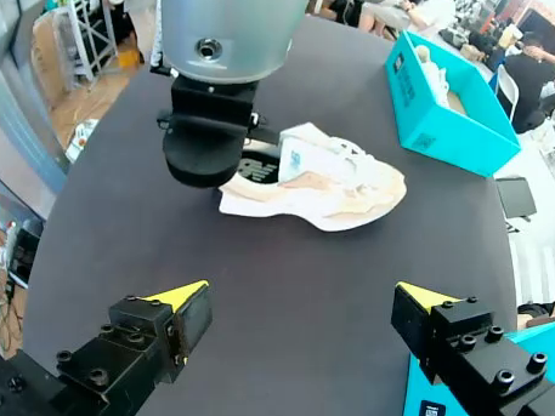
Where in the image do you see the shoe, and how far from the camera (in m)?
(321, 186), 0.321 m

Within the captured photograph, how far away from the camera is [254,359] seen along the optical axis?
11.70 inches

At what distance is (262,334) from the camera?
0.314 metres

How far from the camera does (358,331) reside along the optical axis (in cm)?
32.7

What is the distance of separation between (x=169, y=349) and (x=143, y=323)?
1.4 cm

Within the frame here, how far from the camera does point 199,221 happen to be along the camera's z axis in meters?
0.370

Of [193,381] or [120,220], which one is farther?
[120,220]

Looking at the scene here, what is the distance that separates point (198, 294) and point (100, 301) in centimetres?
31.6

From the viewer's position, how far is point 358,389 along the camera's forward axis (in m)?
0.287

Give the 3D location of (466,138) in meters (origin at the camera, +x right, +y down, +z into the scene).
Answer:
(0.399, -0.144, 0.419)

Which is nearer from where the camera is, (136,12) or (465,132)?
(465,132)

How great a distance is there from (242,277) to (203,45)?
29.3 cm

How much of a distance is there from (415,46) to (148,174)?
770mm

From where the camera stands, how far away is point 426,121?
1.361 feet

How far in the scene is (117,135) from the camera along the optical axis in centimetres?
41.4

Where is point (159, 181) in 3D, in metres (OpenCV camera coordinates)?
(-0.194, -0.041, 0.388)

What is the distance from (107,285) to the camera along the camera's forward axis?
0.305 m
